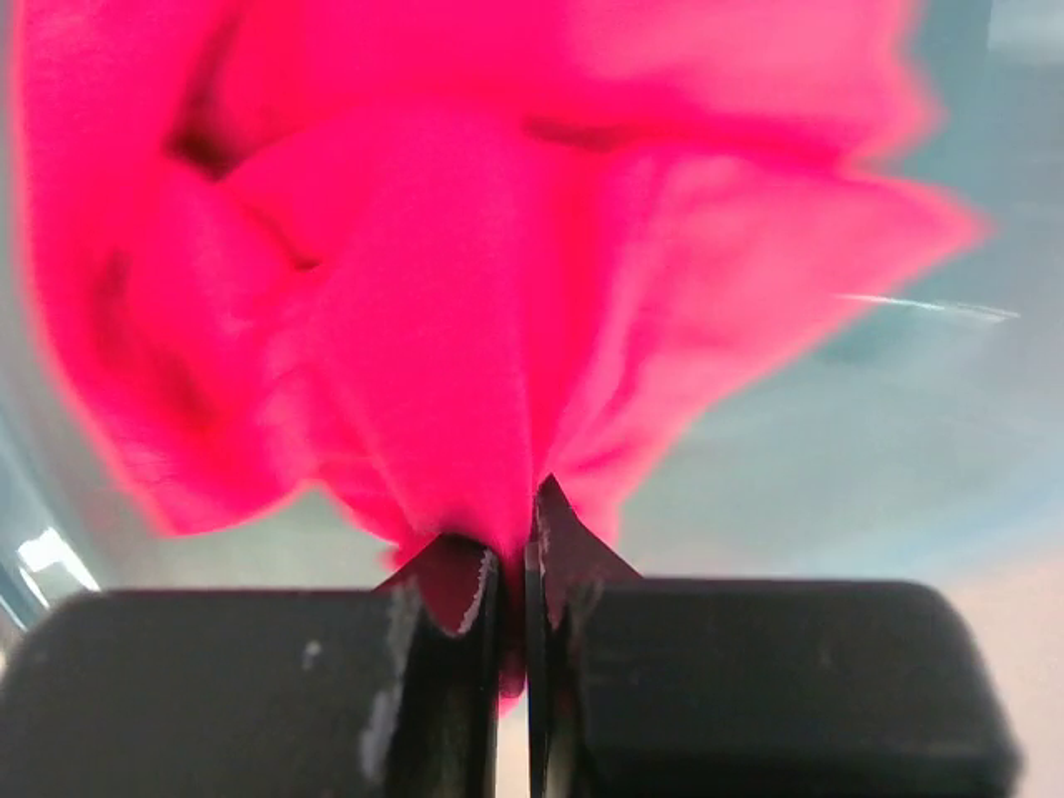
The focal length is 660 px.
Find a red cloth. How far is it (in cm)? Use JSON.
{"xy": [644, 195], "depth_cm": 18.2}
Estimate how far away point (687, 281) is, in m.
0.196
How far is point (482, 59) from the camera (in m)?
0.168
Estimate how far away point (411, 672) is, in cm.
3.8
